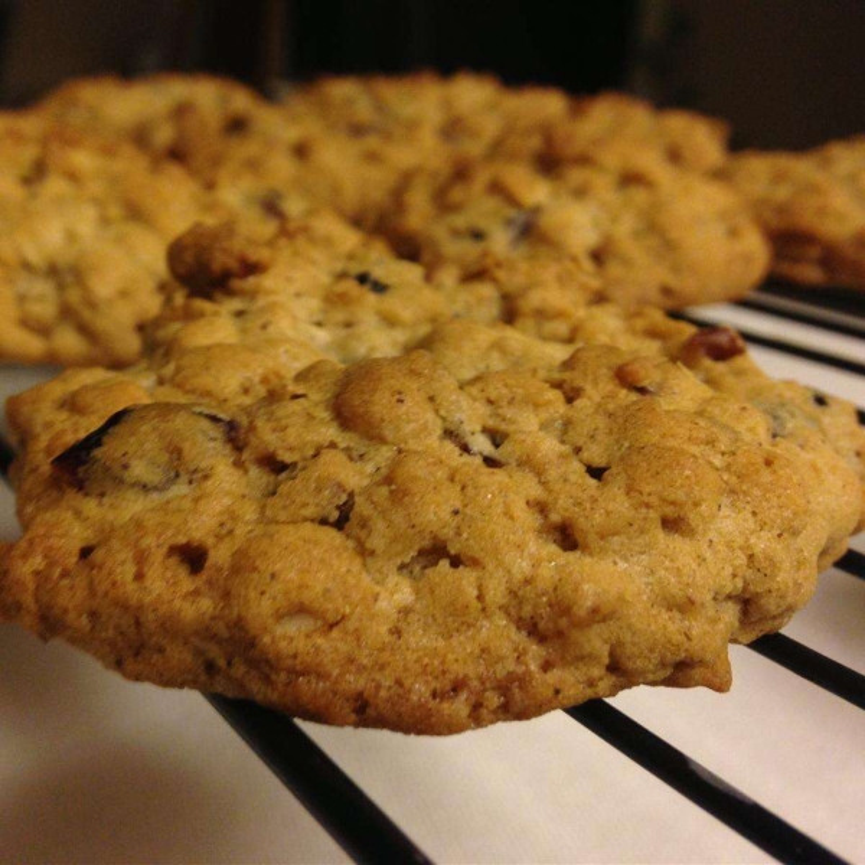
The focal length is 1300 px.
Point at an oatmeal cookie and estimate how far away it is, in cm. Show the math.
Position in the image: (479, 129)
Opposite edges: (289, 124), (725, 133)
Span in the image = √((725 - 289)² + (133 - 124)²) = 436 px
Physical span ≈ 7.5 cm
Depth = focal length · physical span / span in the image = 1300 · 7.5 / 436 = 22.4 cm
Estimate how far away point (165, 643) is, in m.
0.13
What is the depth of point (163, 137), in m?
0.21
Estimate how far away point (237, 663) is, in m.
0.13
